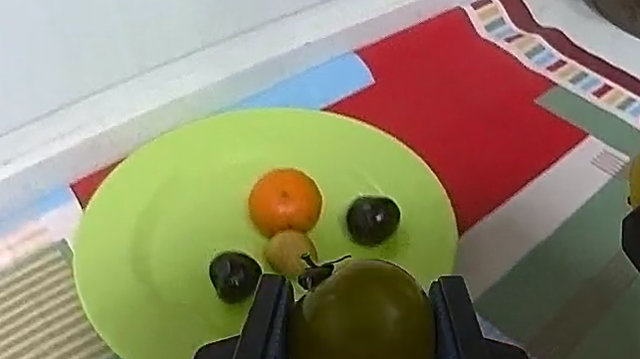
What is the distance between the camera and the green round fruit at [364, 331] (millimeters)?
103 mm
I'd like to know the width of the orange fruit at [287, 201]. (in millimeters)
41 mm
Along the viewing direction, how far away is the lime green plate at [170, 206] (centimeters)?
36.5 cm
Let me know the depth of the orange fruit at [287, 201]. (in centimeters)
33.6 cm
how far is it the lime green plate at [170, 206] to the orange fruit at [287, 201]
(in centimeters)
8.3 cm
